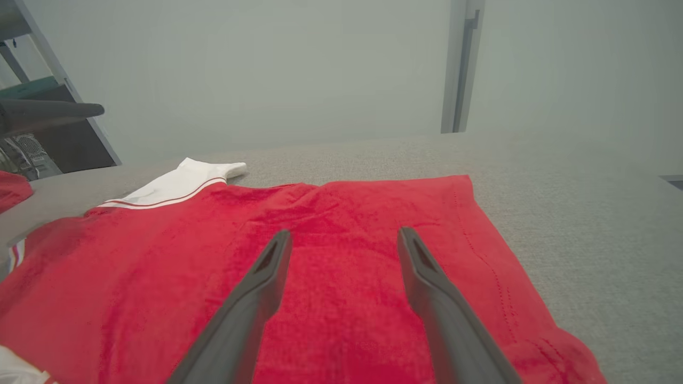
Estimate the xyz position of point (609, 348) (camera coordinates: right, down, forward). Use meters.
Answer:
(0.141, 0.071, 0.130)

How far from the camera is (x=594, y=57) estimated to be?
0.523 m

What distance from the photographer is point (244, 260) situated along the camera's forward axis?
18.8 cm

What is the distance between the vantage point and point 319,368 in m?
0.131

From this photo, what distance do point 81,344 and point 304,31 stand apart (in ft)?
2.025

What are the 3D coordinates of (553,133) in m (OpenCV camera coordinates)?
(0.277, -0.104, 0.335)

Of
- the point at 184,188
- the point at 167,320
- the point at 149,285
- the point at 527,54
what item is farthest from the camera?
the point at 527,54

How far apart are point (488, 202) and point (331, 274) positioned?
0.153 meters

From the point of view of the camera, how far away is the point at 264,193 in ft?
0.828

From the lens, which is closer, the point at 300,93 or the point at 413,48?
the point at 413,48

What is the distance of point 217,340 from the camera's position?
0.061 m

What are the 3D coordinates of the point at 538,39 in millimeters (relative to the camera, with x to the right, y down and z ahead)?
(404, -355, 520)

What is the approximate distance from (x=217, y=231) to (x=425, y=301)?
19.6 centimetres

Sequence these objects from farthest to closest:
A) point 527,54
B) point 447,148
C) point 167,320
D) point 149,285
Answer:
point 527,54, point 447,148, point 149,285, point 167,320

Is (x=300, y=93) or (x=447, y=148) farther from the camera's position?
(x=300, y=93)

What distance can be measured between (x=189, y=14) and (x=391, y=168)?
0.586 meters

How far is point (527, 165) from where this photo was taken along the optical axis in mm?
275

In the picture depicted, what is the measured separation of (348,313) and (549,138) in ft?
1.123

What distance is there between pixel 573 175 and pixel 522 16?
0.450 metres

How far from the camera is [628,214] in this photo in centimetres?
20.0

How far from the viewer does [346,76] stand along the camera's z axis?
598 mm

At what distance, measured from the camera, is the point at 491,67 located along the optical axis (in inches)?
22.13

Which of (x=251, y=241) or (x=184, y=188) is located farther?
(x=184, y=188)
